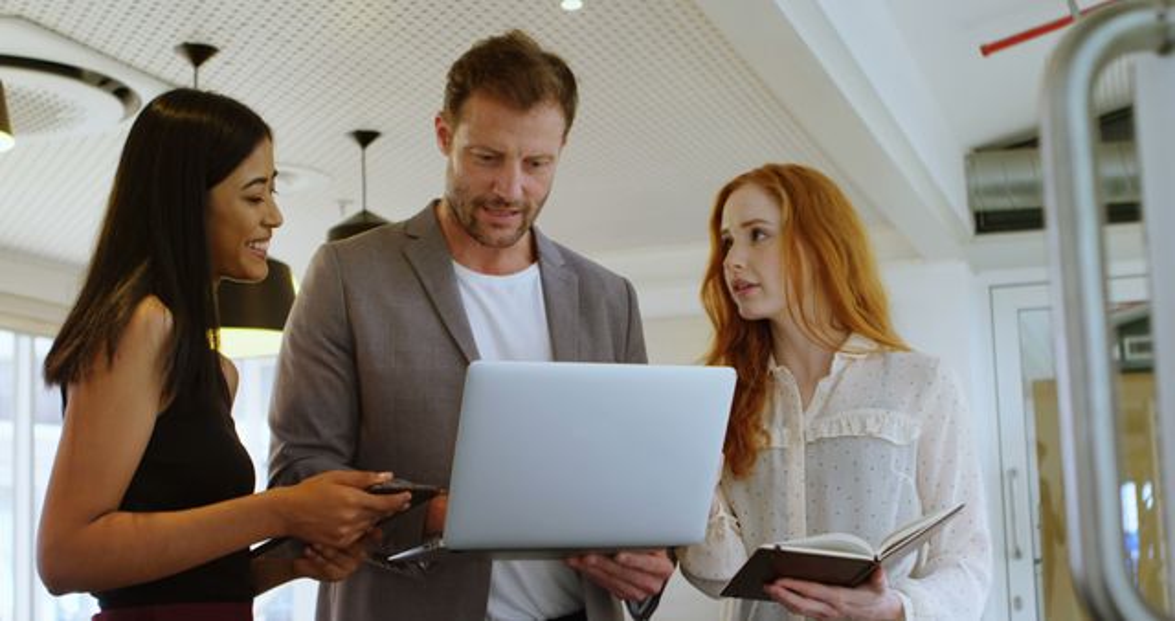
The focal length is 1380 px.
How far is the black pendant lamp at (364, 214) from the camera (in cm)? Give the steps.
Opposite edges: (376, 129), (353, 237)
Physical size ≈ 35.0 cm
Size in the image = √((376 − 353)² + (237 − 129)²) = 110 px
Depth = focal length × physical size ÷ size in the image = 1380 × 35.0 ÷ 110 = 439.1 cm
